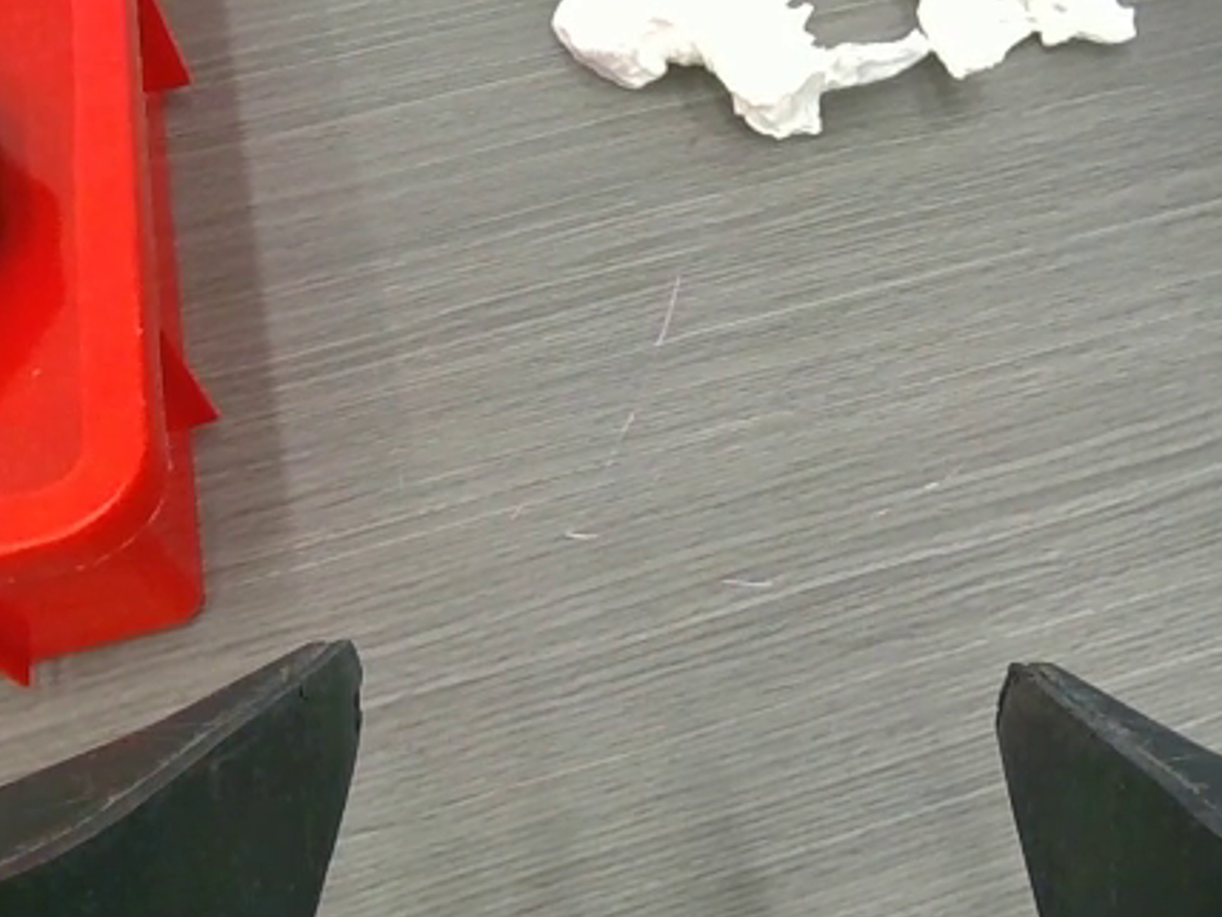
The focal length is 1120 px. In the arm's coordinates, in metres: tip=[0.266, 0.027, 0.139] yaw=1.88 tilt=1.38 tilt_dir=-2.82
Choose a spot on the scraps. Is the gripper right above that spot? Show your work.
Scraps: pixel (732, 9)
Where the gripper would land: (712, 890)
Error right in the image: about 0.008 m
Error up in the image: about 0.288 m
Image right, in the arm's axes = (cos(yaw), sin(yaw)) = (cos(1.88), sin(1.88)) = (-0.304, 0.953)
Image up, in the arm's axes = (-sin(yaw), cos(yaw)) = (-0.953, -0.304)
Move = error right * image right + error up * image up = 0.008 * (-0.304, 0.953) + 0.288 * (-0.953, -0.304) = (-0.277, -0.080) m
Goal = tip + move = (0.266, 0.027) + (-0.277, -0.080) = (-0.011, -0.053) m
Distance to move = sqrt((-0.277)^2 + (-0.080)^2) = 0.288 m
Lined up (within 0.02 m)? 0.288 >= 0.02, so no
